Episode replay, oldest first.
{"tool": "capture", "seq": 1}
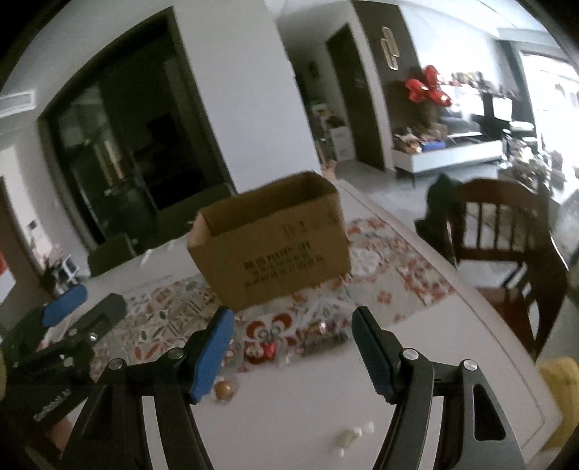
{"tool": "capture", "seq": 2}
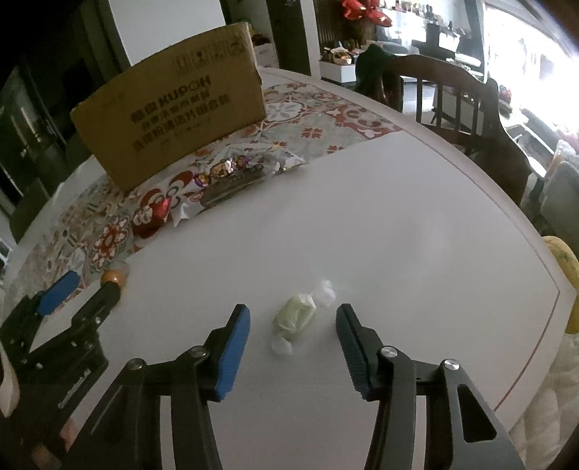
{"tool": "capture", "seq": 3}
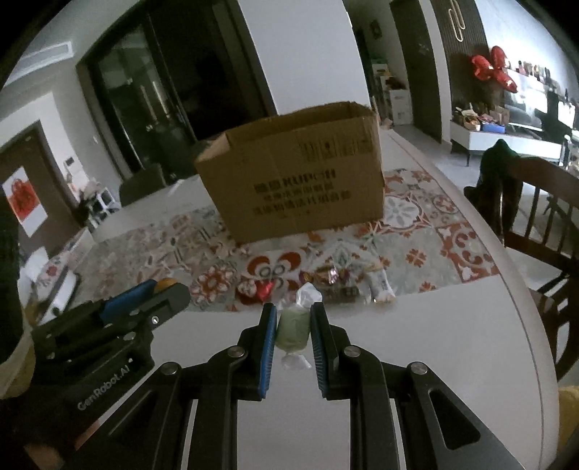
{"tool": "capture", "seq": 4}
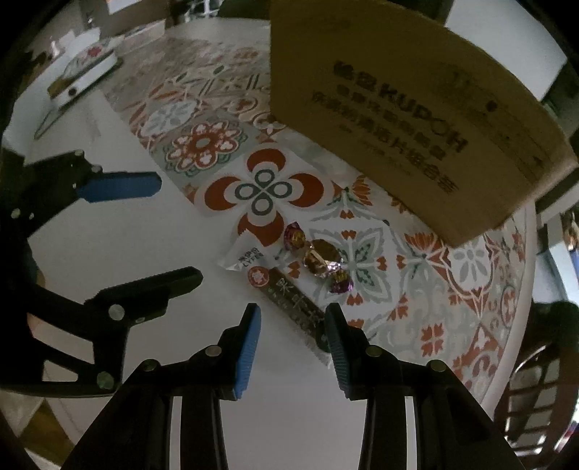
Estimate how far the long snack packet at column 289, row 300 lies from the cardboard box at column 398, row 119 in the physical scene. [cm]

14

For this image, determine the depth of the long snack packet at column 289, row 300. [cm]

13

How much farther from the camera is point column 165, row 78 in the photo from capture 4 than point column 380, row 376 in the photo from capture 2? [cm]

19

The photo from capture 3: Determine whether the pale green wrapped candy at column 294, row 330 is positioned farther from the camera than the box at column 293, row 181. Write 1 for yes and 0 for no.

0

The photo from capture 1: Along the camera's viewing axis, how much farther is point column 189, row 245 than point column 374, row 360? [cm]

21

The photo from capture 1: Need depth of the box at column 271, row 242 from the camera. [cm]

31

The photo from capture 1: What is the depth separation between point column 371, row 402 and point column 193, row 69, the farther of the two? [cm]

75

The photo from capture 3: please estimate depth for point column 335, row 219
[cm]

30

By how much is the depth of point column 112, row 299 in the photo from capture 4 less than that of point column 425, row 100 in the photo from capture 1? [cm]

170

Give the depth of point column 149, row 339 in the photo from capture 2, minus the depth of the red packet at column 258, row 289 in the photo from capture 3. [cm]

-11

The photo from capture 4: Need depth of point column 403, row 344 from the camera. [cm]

14

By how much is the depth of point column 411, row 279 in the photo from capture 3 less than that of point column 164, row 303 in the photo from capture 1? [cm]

23

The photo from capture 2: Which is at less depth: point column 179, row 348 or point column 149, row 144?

point column 179, row 348

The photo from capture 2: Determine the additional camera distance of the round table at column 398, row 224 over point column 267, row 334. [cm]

3

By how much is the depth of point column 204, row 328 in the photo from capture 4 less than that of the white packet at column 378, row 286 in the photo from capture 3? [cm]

8

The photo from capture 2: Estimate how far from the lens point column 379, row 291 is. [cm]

13

